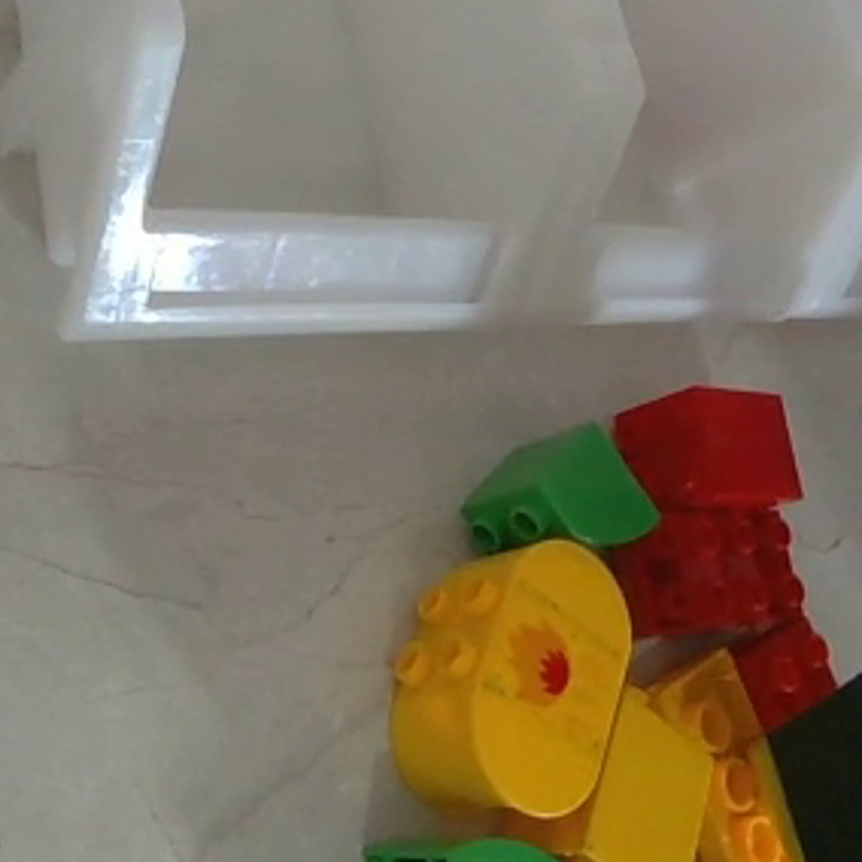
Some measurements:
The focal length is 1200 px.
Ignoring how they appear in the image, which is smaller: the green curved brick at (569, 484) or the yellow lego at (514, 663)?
green curved brick
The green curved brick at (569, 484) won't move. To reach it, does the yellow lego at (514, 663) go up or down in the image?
up
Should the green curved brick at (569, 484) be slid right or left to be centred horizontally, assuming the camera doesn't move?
left
